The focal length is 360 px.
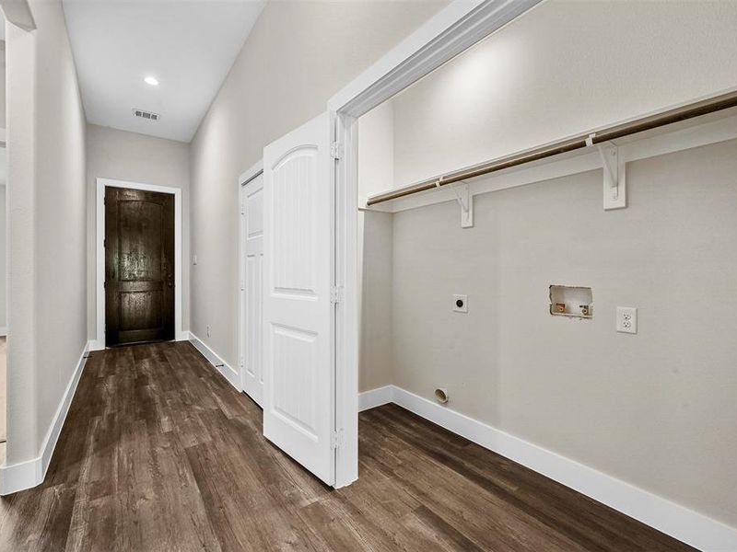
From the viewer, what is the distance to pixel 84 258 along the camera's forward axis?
4.52 meters

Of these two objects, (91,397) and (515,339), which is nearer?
(515,339)

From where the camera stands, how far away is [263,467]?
208 cm

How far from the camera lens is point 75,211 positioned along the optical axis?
352 cm

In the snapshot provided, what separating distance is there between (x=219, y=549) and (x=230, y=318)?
8.21ft

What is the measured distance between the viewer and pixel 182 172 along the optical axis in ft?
18.4

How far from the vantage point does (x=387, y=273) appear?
10.2ft

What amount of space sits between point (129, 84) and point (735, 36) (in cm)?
501

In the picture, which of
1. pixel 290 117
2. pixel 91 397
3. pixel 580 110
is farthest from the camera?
pixel 91 397

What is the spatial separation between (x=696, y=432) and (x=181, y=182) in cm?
628

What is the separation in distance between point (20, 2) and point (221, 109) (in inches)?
98.8

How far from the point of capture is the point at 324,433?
191 cm

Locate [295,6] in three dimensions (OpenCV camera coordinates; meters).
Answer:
(-0.50, -1.83, 2.42)

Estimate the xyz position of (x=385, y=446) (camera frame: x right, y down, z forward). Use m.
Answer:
(0.11, 1.11, 2.34)

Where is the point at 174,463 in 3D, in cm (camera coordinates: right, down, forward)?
(-116, 112, 212)

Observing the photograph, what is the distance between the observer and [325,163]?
1.89m

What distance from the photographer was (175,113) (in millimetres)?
4702

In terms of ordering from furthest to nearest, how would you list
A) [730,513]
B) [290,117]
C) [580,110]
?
[290,117] > [580,110] > [730,513]

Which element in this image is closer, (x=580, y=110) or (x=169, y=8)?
(x=580, y=110)

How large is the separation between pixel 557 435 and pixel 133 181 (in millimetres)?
5964

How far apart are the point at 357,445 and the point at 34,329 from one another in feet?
6.06

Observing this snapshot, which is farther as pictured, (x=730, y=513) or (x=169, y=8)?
(x=169, y=8)

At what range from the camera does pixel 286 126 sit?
8.40ft
